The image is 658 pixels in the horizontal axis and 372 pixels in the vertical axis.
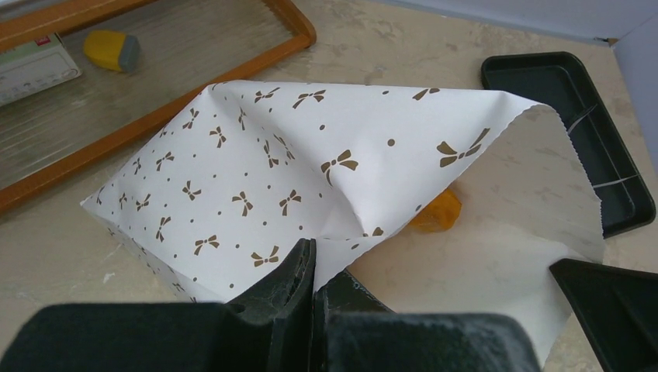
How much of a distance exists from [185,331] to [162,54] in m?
0.513

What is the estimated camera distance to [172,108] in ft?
1.351

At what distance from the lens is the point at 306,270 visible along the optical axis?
0.102 meters

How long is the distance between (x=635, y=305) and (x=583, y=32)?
0.763m

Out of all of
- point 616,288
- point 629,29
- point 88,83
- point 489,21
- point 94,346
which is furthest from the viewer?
point 629,29

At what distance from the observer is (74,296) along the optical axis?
0.348 m

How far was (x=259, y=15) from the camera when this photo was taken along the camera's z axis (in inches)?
20.11

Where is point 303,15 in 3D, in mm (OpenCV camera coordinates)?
(-45, -256, 488)

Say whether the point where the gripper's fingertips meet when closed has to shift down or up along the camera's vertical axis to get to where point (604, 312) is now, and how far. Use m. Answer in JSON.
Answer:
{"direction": "down", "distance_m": 0.044}

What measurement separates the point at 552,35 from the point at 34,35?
82.7 centimetres

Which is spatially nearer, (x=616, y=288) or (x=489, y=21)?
(x=616, y=288)

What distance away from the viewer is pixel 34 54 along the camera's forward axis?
34.4 centimetres

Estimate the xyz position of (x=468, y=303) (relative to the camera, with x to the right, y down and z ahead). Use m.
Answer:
(0.086, 0.073, 0.213)

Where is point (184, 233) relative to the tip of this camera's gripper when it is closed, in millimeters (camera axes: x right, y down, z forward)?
(-97, 7, 85)

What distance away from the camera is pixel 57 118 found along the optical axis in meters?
0.394

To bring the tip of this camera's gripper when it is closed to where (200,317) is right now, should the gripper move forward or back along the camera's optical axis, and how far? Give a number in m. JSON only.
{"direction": "back", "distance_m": 0.116}

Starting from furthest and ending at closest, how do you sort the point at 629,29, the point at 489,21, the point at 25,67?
1. the point at 629,29
2. the point at 489,21
3. the point at 25,67

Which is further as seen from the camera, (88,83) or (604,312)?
(88,83)

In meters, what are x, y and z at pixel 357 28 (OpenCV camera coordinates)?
(0.039, -0.268, 0.552)

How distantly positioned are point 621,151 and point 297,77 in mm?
586

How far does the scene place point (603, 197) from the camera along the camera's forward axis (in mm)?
572

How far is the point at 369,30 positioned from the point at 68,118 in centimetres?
45.0

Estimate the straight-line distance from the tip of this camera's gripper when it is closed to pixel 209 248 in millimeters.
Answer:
103

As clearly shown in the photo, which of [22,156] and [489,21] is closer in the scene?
[22,156]

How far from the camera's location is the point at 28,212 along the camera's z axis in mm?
360

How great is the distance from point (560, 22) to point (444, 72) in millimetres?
324

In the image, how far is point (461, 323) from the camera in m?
0.032
